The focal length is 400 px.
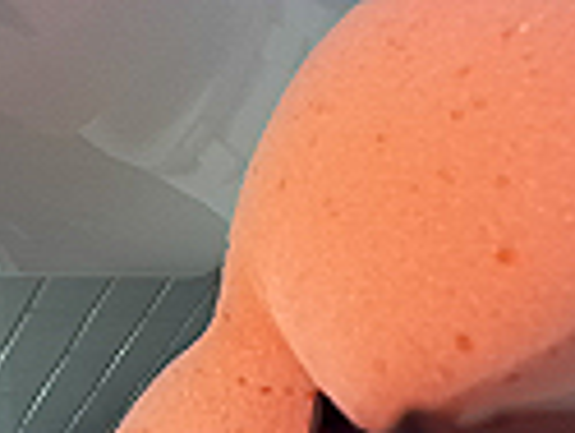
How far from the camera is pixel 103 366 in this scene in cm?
62.4

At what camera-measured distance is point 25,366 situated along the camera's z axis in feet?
1.79

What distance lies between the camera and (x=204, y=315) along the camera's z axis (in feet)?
2.22

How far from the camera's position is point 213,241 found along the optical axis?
0.31m

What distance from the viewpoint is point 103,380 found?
25.24 inches

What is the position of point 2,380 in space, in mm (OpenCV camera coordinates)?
(-385, 221, 538)

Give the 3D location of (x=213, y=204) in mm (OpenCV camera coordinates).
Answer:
(-53, -8, 289)

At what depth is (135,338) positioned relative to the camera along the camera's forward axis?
627 millimetres

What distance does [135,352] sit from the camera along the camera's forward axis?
64.6cm

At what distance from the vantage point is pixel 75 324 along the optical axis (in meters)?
0.55

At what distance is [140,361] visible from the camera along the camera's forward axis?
66.4cm
